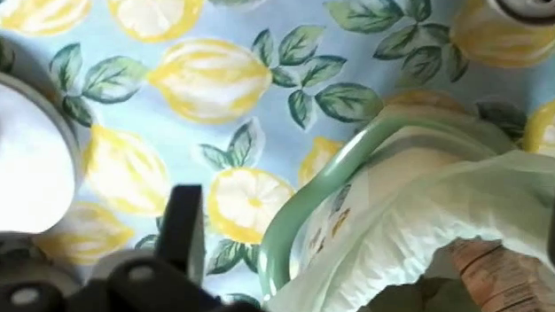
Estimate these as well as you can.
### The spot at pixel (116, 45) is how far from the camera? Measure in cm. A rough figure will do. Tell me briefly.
It's 48 centimeters away.

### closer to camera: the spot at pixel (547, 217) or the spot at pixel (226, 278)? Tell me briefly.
Closer: the spot at pixel (547, 217)

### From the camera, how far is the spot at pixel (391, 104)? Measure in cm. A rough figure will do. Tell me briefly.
The spot at pixel (391, 104) sits about 49 centimeters away.

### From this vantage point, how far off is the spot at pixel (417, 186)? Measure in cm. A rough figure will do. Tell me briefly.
31 centimeters, roughly.

